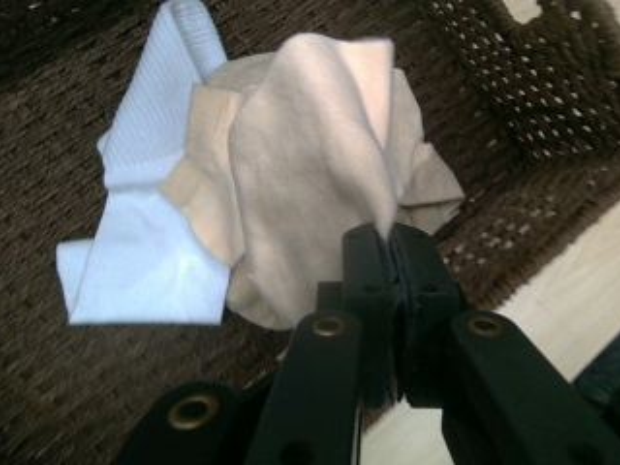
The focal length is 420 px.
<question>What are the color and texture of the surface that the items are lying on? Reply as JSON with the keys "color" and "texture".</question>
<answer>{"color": "dark brown", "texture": "woven"}</answer>
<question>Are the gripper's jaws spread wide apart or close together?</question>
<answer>The gripper's jaws are close together.</answer>
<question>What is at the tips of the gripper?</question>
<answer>A piece of beige fabric</answer>
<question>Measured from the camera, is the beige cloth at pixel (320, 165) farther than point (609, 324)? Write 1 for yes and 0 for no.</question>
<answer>0</answer>
